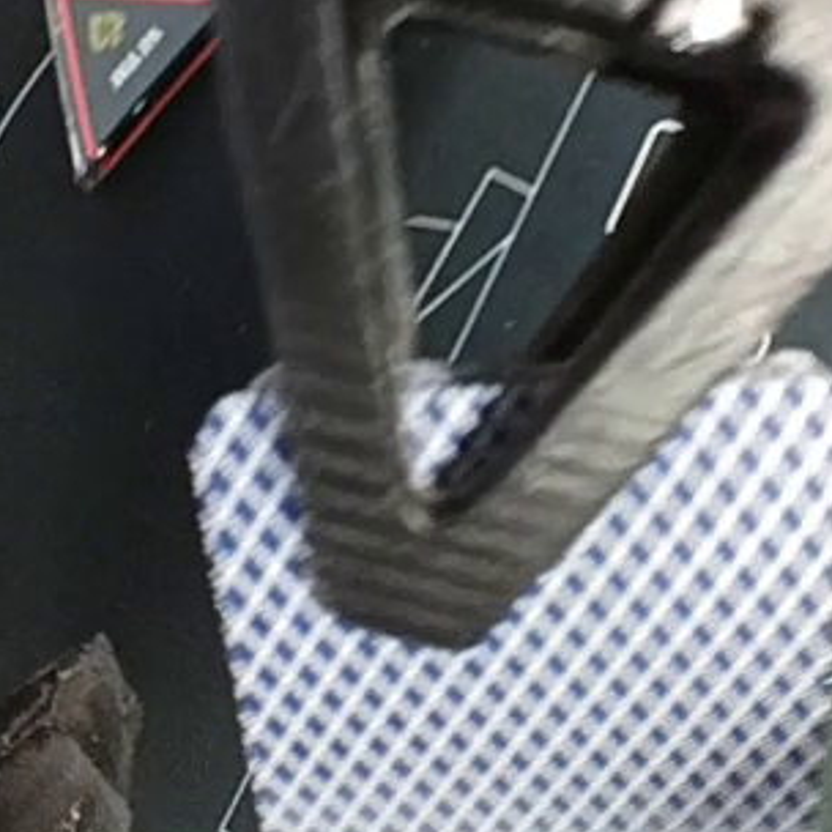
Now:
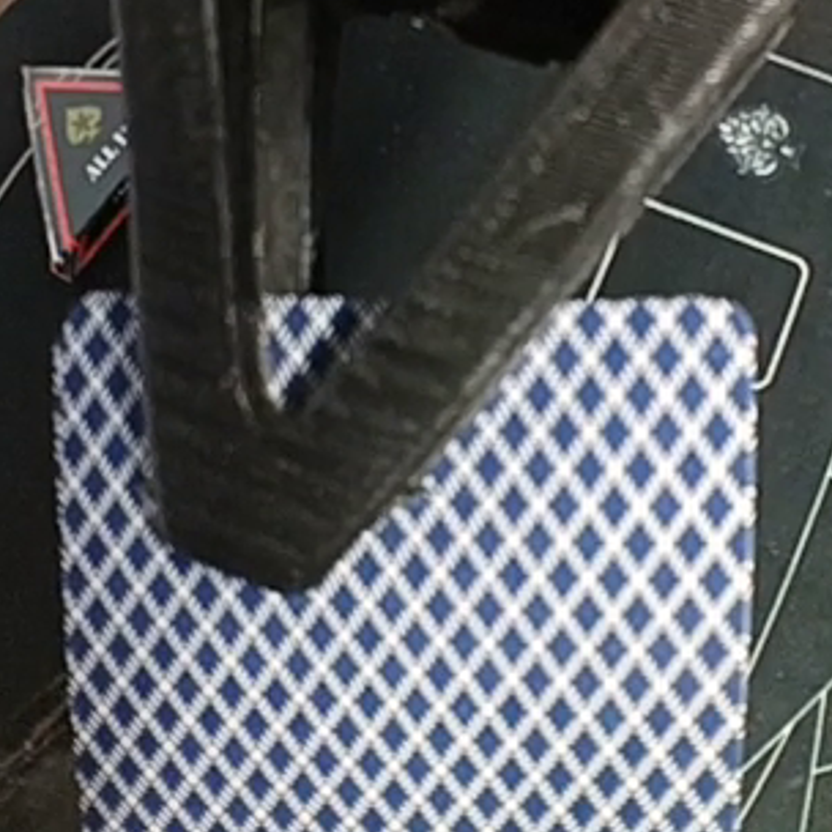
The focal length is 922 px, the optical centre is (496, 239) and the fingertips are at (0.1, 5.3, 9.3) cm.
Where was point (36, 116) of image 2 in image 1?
[58, 21]
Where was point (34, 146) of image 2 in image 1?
[55, 51]
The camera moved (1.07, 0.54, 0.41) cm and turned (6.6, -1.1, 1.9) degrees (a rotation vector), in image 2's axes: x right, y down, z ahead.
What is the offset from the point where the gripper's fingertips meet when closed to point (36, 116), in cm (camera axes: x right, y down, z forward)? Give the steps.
In image 1: (58, 21)
Lens distortion: noticeable, but triangulation still works here
With the camera's turn undone = (58, 21) rotated by (-6.6, 1.1, -1.9) degrees = (83, 146)
Parallax in x = 83 − 36 = 47 px
Pixels from centre = 83 − 496 = -413 px
Depth = (focal length × move right − pixels from centre × move ahead) ÷ parallax = (922 × 1.07 − (-413) × 0.41) ÷ 47 = (986.54 − (-169.33)) ÷ 47 = 1155.87 ÷ 47 = 24.6 cm
Right of the camera ≈ -13.4 cm
Down from the camera ≈ -3.6 cm
From the fingertips = (right, down, depth) − fingertips = (-13.4, -3.6, 24.6) − (0.1, 5.3, 9.3) = (-13.5, -8.9, 15.3) cm
If I closed now, would that point be between the fingertips? no
